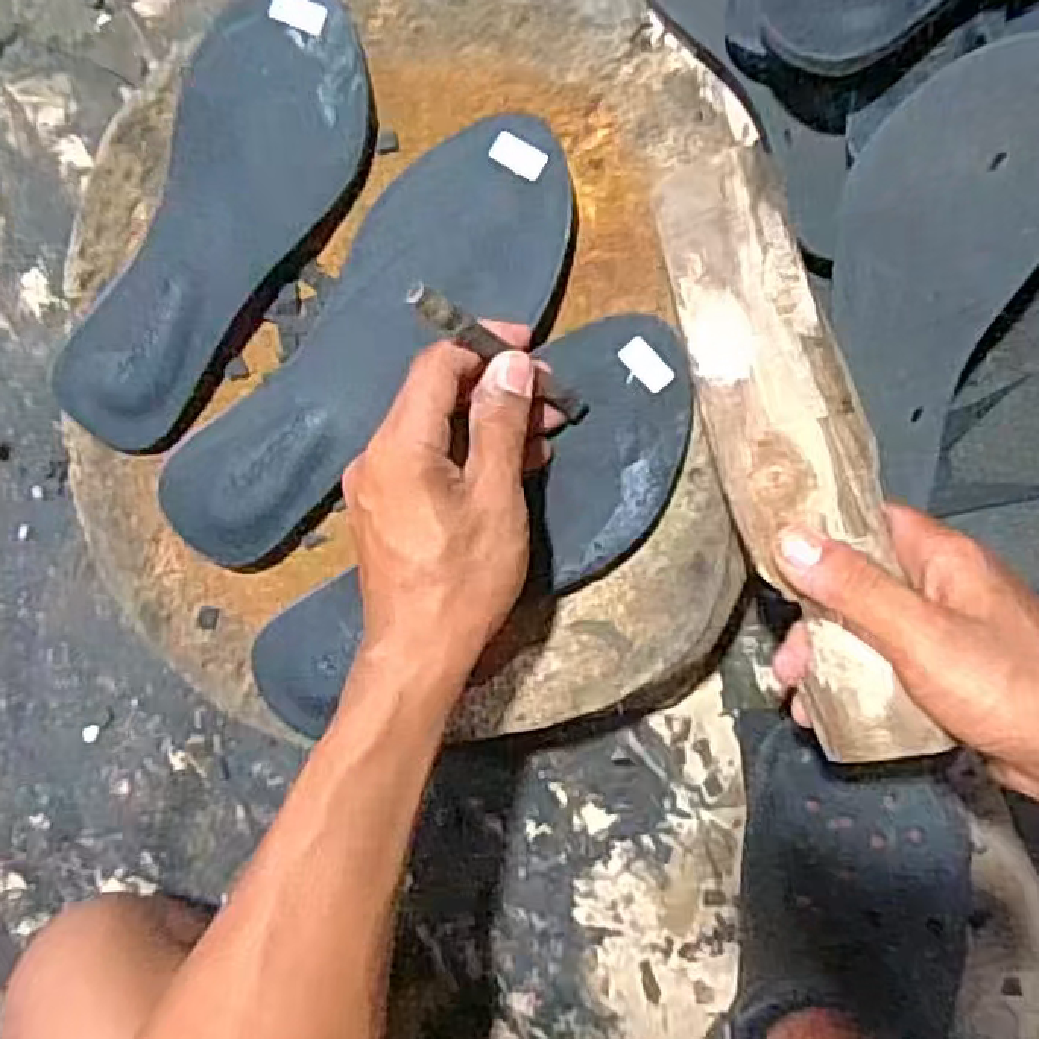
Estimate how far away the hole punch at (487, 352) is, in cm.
40.9
